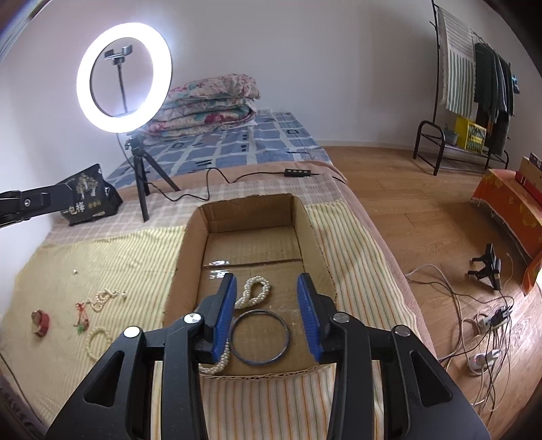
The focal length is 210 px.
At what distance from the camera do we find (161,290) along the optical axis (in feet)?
0.916

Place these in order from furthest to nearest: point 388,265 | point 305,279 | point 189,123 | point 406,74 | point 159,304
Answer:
point 406,74
point 189,123
point 388,265
point 159,304
point 305,279

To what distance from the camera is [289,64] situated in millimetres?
1188

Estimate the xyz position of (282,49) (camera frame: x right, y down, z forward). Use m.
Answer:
(0.112, -1.266, 1.108)

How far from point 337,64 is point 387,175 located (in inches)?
36.32

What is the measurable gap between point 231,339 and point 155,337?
172 mm

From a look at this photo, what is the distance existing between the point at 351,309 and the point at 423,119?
209.3 cm

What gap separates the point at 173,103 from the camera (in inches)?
36.11

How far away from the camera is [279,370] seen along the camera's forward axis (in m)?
0.184

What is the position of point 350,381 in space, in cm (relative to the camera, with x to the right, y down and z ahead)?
(2.4, 4.5, 4.4)

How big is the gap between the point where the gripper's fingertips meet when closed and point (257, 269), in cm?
16.9

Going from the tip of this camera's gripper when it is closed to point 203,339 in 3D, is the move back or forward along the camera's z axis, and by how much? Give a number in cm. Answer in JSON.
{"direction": "back", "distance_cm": 6.1}

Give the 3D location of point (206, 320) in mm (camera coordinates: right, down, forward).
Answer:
(-24, 39, 76)

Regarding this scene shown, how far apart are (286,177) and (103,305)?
0.496 m

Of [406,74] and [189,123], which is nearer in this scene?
[189,123]

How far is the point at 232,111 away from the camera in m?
1.014

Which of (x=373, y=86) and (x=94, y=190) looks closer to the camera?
(x=94, y=190)

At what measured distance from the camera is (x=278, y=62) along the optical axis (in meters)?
1.174

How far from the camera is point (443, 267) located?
23.67 inches

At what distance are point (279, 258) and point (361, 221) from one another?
7.53 inches

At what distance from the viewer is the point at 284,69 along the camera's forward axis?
121.5 centimetres

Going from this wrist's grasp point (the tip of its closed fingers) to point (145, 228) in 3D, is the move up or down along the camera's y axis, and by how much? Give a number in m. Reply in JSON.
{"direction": "up", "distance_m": 0.028}

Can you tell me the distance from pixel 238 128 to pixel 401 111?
1465 millimetres

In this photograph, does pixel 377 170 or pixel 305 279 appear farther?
pixel 377 170

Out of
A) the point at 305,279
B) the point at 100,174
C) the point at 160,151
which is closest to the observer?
the point at 305,279

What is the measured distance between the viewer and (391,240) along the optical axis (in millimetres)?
756

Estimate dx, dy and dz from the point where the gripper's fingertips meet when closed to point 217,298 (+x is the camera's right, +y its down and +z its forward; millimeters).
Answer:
(-24, -2, -38)
